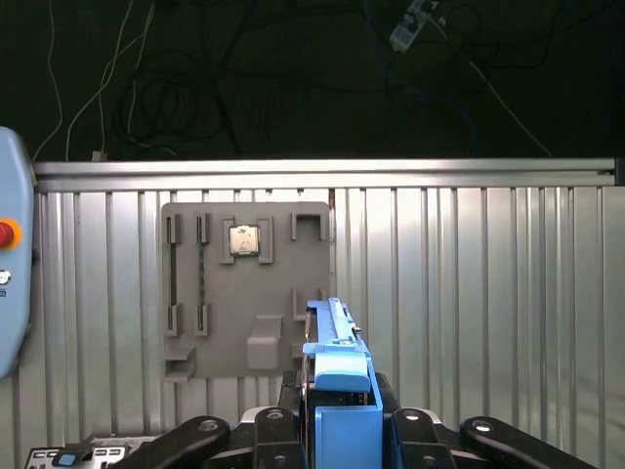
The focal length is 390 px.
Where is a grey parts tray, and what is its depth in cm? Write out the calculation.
Location: (244, 264)
Opposite edges: (164, 292), (327, 289)
Apparent span = √((327 - 164)² + (292 - 289)²) = 163 px
Actual span ≈ 19.8 cm
Depth = focal length × actual span / apparent span = 390 × 19.8 / 163 = 47.4 cm
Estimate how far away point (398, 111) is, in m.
1.35
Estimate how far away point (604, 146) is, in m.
1.39
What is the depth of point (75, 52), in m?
1.29
